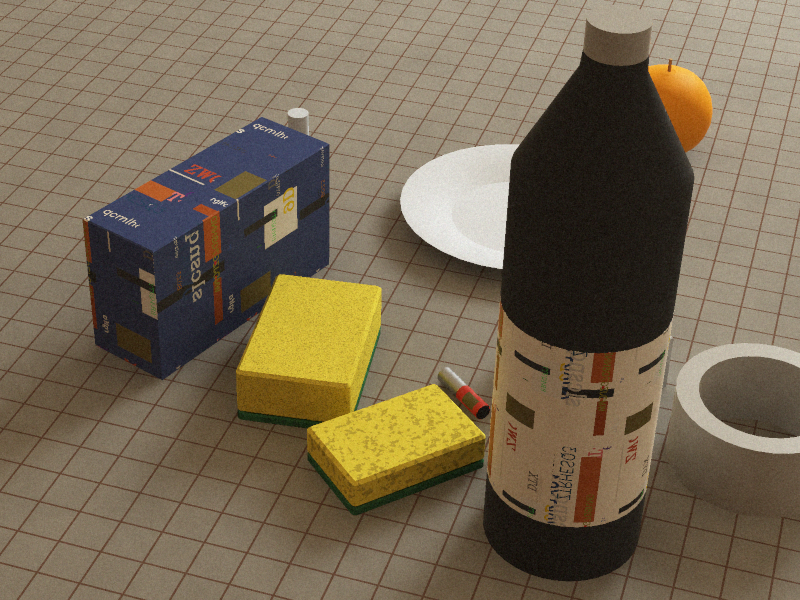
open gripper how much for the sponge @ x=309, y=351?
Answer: 8.0 cm
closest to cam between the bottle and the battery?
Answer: the bottle
